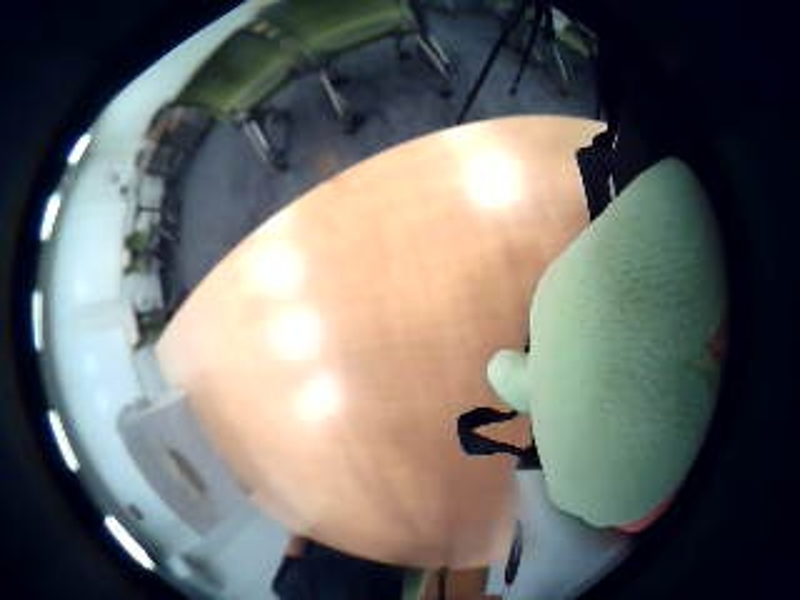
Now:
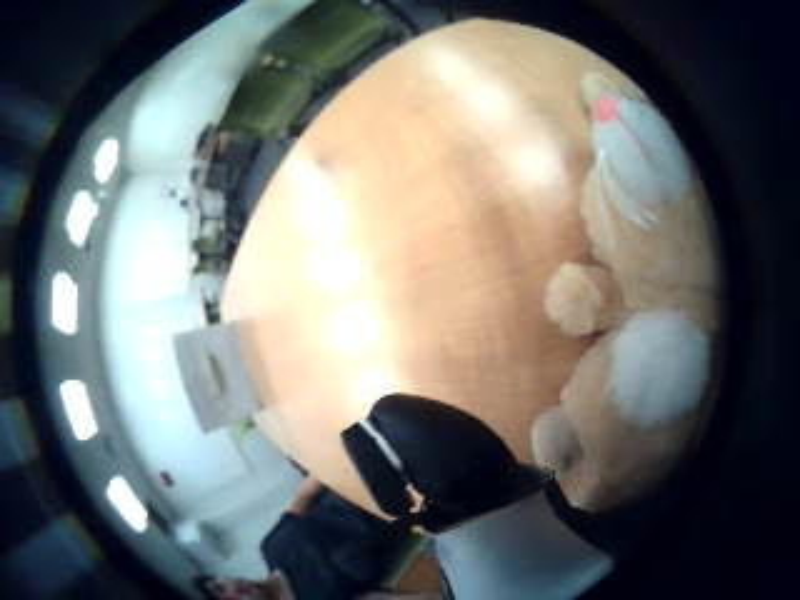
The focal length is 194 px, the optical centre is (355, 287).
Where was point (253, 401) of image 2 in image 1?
[235, 485]
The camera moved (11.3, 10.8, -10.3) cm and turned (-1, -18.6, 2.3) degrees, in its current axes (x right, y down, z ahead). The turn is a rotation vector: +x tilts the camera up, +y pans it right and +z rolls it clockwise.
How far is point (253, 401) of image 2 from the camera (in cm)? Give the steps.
In image 1: (235, 485)
Lens distortion: too large to triangulate
Estimated depth: about 37.5 cm
